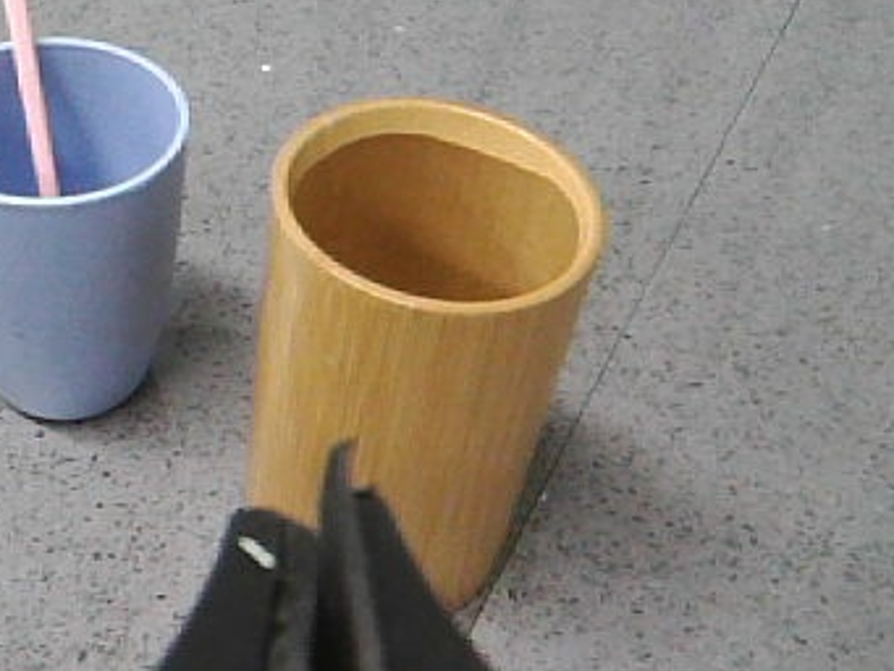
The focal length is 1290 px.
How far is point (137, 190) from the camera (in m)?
0.35
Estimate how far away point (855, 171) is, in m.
0.56
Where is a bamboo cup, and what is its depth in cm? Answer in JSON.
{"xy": [439, 234], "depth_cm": 36.6}
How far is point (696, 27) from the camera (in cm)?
63.4
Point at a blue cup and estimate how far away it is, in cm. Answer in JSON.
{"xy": [61, 279], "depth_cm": 35.9}
